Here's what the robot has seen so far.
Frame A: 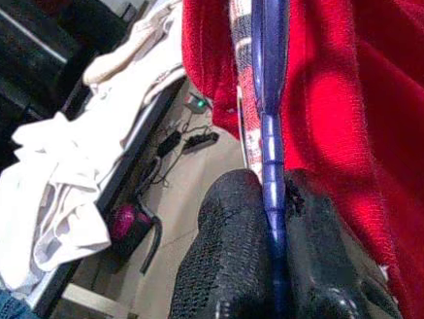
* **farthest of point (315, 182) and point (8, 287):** Point (8, 287)
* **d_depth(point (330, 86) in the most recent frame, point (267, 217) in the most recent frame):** 32 millimeters
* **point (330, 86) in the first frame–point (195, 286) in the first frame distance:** 72 millimeters
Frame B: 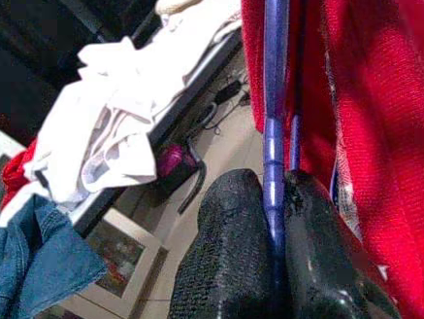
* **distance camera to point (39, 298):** 489 millimeters
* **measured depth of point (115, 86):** 579 millimeters
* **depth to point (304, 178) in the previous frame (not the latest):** 87 millimeters
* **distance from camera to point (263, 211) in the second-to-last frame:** 77 millimeters
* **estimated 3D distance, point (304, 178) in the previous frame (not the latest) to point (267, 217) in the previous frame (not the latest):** 15 millimeters
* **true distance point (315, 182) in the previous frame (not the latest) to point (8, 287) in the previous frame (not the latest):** 584 millimeters
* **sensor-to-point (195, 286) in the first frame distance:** 62 millimeters
